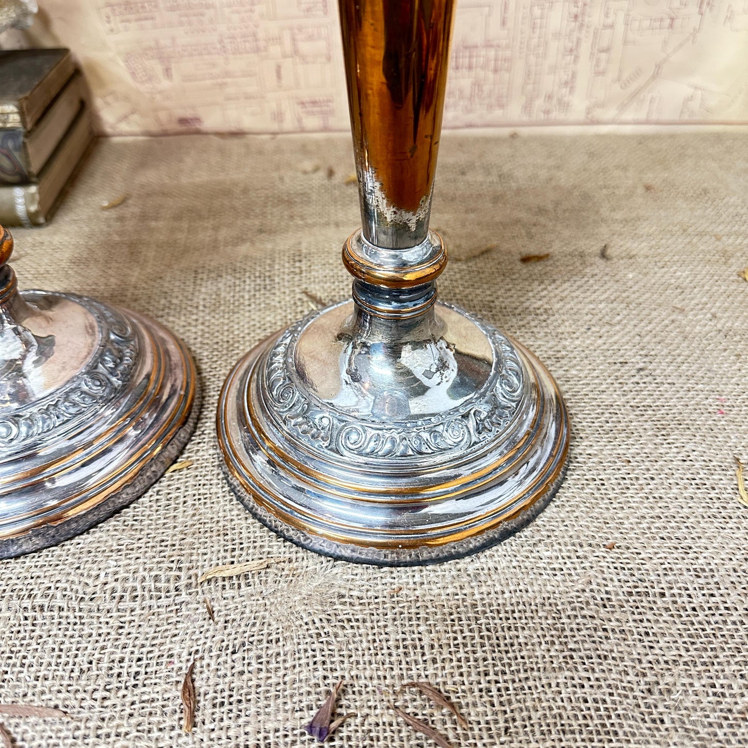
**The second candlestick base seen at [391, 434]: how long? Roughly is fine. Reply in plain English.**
The longest visible dimension of the second candlestick base seen at [391, 434] is 13 cm.

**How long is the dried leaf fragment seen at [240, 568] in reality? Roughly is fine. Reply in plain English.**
In the real world, the longest dimension of the dried leaf fragment seen at [240, 568] is about 3 cm.

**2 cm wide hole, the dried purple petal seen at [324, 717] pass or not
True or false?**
true

